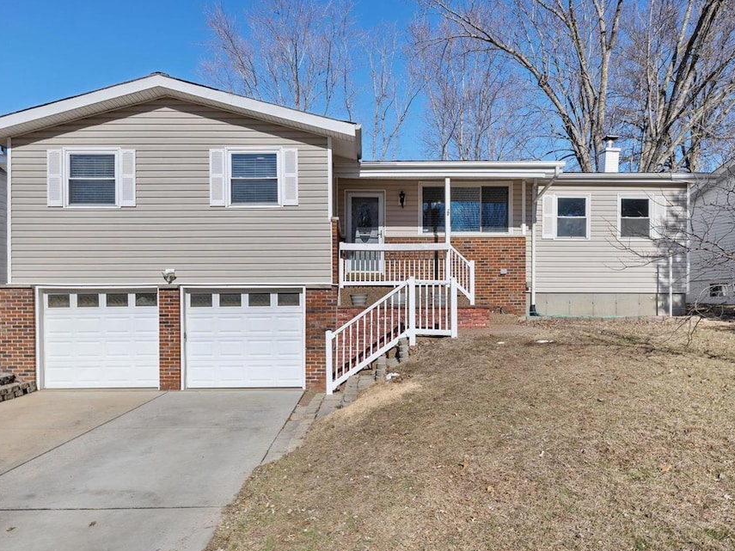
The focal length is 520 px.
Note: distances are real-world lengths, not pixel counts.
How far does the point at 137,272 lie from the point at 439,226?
6875mm

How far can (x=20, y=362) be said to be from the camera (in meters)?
9.56

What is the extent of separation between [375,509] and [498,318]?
865 cm

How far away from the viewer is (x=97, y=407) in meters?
8.33

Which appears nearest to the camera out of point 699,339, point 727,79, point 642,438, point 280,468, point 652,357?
point 642,438

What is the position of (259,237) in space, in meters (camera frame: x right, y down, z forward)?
(-2.02, -0.70, 9.74)

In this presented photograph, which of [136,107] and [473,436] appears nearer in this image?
[473,436]

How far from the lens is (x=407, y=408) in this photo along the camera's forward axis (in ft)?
19.2

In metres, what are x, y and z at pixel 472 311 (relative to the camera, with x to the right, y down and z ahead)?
(2.03, 0.70, 10.18)

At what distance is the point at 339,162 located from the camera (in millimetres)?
11478

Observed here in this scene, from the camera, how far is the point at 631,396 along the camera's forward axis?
520 centimetres

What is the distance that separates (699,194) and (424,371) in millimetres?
9512

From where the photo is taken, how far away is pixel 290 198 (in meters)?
9.73

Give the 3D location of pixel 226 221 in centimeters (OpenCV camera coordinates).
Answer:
(-262, -101, 972)

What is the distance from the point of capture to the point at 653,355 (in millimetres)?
7038

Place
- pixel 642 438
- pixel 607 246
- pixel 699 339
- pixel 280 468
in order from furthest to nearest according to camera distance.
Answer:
pixel 607 246 > pixel 699 339 > pixel 280 468 > pixel 642 438

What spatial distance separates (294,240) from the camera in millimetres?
9734

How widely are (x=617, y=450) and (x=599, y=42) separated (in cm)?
2092

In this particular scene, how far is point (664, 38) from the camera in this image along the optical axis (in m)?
20.0

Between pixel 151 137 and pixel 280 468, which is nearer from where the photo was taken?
pixel 280 468

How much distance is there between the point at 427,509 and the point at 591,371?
3.36 m

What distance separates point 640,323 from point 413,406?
23.3 ft

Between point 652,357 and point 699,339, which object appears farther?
point 699,339
